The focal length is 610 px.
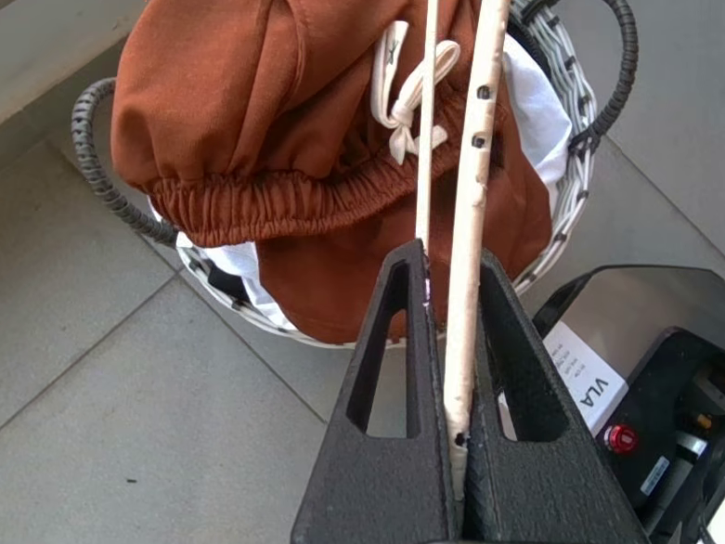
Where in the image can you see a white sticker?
(587, 379)

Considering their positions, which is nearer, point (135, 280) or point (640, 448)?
point (640, 448)

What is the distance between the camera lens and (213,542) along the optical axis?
73.6cm

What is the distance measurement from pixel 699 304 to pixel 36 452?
0.767 m

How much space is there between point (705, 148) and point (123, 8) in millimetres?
892

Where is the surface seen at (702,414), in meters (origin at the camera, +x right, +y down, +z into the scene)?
(0.353, 0.148, 0.607)

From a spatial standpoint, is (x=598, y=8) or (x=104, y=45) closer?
(x=104, y=45)

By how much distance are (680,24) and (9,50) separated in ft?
3.291

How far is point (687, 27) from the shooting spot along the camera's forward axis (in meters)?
1.016

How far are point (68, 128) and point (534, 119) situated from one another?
2.011 feet

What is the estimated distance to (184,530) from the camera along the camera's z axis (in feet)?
2.401

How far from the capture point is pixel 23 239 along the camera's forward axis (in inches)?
29.88

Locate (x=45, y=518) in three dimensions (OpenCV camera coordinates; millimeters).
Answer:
(-369, 287, 707)

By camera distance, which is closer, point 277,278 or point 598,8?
point 277,278

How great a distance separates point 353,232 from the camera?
0.380 meters

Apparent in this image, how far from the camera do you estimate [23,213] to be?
76.4 cm

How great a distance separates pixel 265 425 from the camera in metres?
0.771

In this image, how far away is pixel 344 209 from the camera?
36.9 cm
